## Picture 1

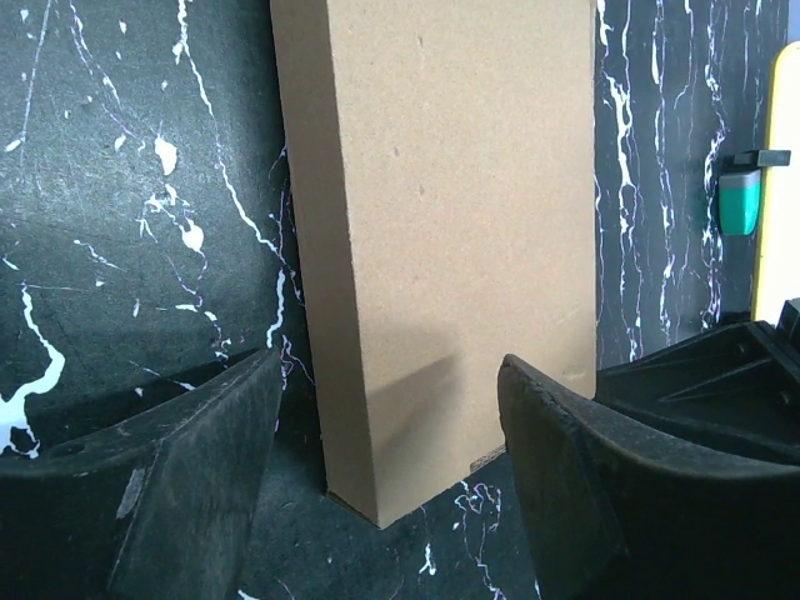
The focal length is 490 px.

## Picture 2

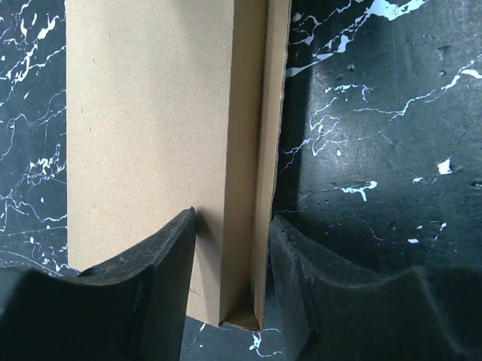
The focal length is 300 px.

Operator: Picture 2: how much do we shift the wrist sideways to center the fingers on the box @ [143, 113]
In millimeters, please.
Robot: 49 millimeters to the left
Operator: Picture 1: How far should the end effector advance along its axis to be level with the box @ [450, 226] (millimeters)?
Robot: ~35 millimeters
